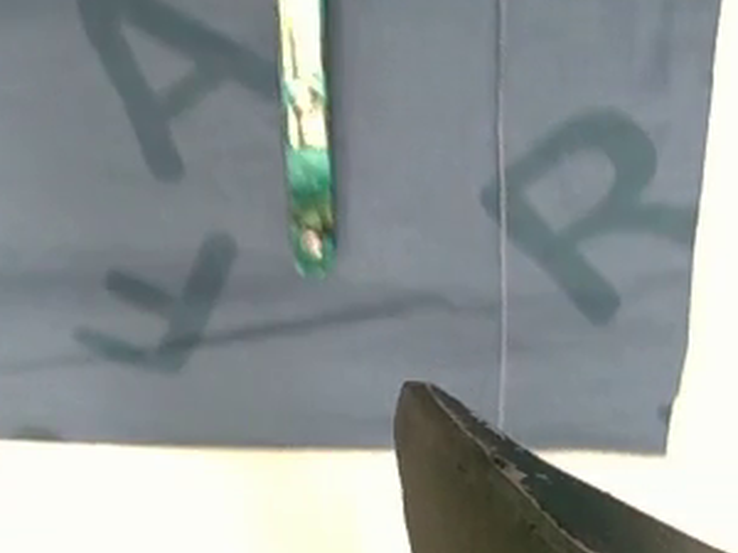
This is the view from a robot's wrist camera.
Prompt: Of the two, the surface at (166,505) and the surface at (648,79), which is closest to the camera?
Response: surface at (648,79)

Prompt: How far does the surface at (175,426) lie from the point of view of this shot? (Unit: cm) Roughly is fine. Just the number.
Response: 33

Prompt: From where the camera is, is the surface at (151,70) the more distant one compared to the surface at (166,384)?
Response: nope

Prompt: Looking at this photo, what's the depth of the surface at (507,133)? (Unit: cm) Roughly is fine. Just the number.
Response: 26

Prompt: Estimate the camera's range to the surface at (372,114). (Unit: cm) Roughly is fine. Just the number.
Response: 26

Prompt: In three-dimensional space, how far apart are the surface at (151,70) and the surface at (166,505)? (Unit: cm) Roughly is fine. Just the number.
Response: 17

